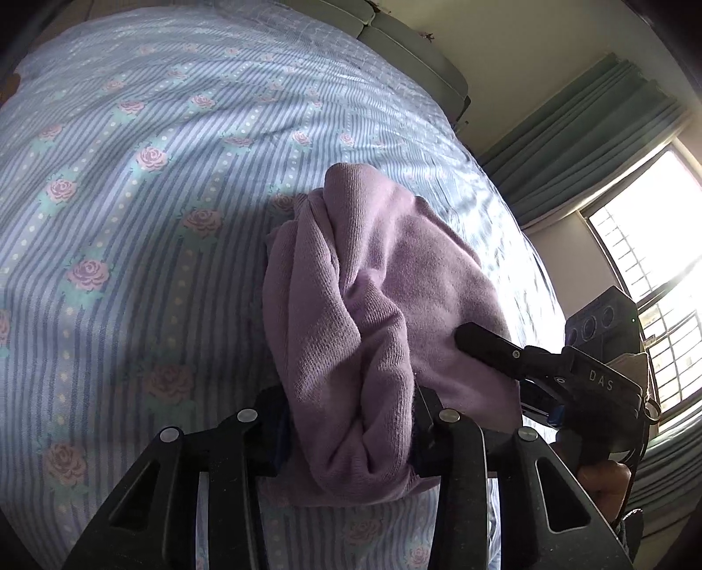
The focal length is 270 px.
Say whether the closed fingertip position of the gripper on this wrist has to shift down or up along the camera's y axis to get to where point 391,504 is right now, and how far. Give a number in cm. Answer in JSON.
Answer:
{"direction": "down", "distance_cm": 9.1}

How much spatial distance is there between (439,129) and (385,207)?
3.990 feet

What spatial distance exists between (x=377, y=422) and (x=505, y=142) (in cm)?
262.2

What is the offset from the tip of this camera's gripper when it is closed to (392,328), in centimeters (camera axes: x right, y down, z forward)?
(1.7, -2.4, -3.3)

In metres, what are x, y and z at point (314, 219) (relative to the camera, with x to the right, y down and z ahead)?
(-0.015, -0.035, 0.116)

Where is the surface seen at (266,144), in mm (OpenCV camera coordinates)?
(-65, -124, 187)

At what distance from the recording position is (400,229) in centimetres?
15.4

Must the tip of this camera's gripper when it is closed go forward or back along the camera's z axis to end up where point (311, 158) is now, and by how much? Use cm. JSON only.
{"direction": "forward", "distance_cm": 8.2}

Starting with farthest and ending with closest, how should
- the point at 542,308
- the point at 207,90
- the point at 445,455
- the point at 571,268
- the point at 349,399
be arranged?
the point at 571,268 > the point at 542,308 > the point at 207,90 > the point at 349,399 > the point at 445,455

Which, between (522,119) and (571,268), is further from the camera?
(522,119)

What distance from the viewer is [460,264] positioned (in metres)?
0.166

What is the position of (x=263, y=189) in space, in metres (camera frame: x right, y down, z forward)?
(-0.057, -0.074, 0.167)

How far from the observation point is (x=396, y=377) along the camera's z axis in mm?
84

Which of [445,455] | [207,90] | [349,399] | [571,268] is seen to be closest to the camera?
[445,455]

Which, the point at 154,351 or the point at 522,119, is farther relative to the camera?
the point at 522,119

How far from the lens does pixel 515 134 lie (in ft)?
5.576

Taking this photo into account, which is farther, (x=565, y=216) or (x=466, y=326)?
(x=565, y=216)

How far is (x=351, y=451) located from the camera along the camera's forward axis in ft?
0.248

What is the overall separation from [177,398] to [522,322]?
0.476 meters

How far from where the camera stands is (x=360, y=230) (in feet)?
0.371

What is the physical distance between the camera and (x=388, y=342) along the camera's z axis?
0.308 feet

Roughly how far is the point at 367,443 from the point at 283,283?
72mm

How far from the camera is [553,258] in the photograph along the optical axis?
142.9 cm

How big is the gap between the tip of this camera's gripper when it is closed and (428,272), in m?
0.069

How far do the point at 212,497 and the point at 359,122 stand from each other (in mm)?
394

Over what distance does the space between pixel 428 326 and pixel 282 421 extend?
0.086m

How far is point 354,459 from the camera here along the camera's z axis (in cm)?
7.3
